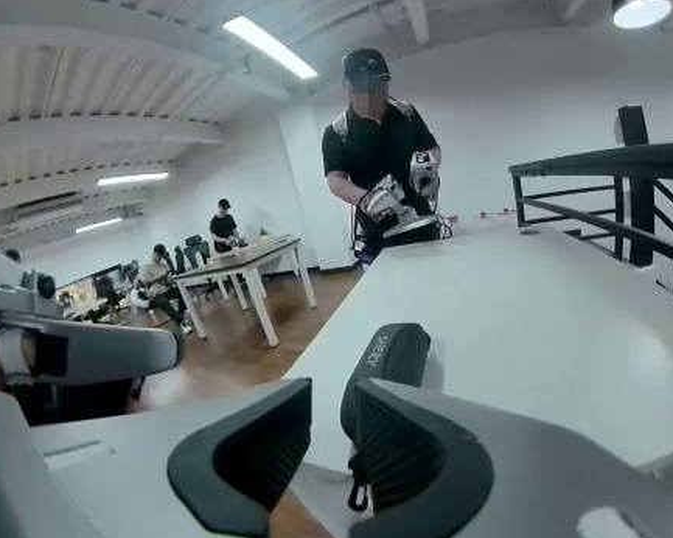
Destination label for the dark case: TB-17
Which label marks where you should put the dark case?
The dark case should go to the place labelled TB-17.

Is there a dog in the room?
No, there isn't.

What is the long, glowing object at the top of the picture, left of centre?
It is a ceiling light.

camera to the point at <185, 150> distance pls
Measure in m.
About 3.89 metres

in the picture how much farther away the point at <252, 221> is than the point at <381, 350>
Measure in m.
About 3.63 metres

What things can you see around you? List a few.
Tables, people, a dark case, a black railing, ceiling lights

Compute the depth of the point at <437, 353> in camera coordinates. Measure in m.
About 0.26 metres

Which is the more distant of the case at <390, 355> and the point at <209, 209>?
The point at <209, 209>

